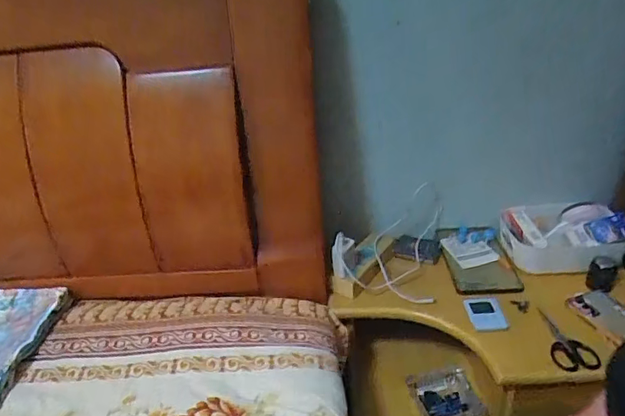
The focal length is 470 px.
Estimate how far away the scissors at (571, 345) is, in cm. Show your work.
Opposite edges: (539, 313), (601, 361)
Actual size across the view ≈ 12.1 cm
Size in the image = sqrt((601 - 539)^2 + (361 - 313)^2) = 78 px
Depth = focal length * actual size / size in the image = 470 * 12.1 / 78 = 72.9 cm
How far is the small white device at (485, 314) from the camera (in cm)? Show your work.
Opposite edges: (463, 300), (508, 327)
Actual size across the view ≈ 8.8 cm
Size in the image = sqrt((508 - 463)^2 + (327 - 300)^2) = 52 px
Depth = focal length * actual size / size in the image = 470 * 8.8 / 52 = 79.5 cm
